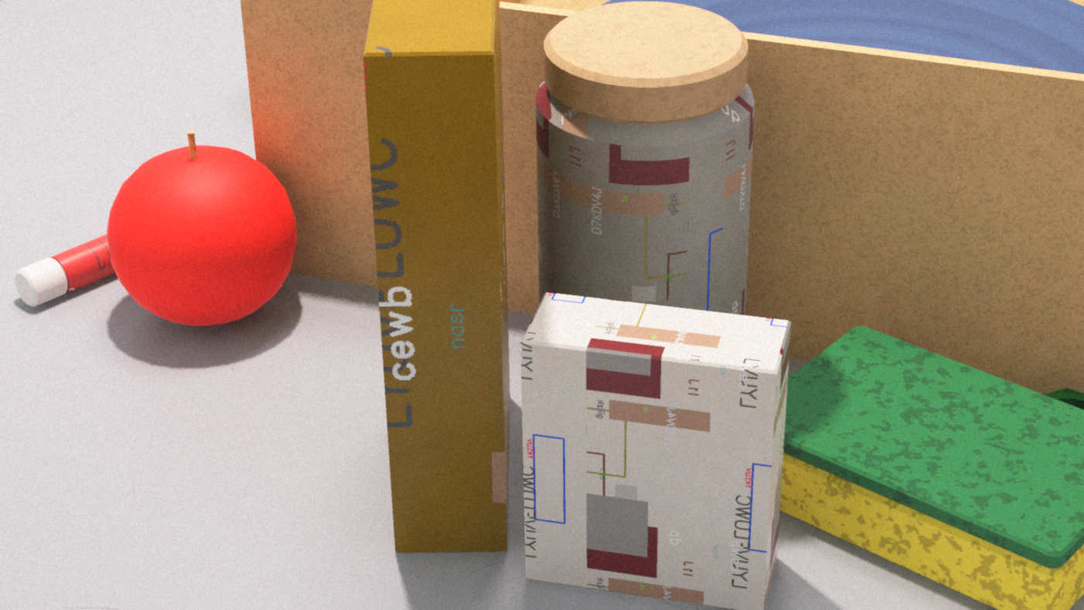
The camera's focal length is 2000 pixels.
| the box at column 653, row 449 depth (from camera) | 0.568 m. |
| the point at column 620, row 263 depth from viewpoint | 0.619 m. |
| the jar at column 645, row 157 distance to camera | 0.599 m. |
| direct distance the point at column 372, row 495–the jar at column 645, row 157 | 0.143 m. |
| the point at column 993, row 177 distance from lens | 0.648 m. |
